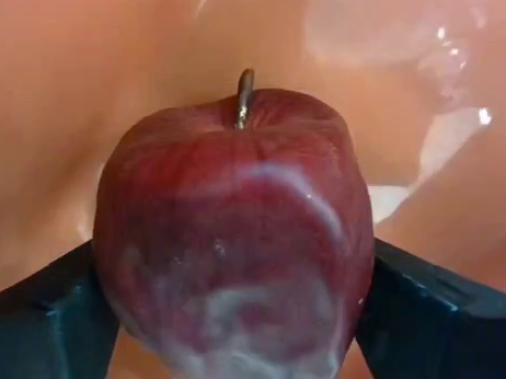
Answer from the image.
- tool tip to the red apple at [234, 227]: 47 mm
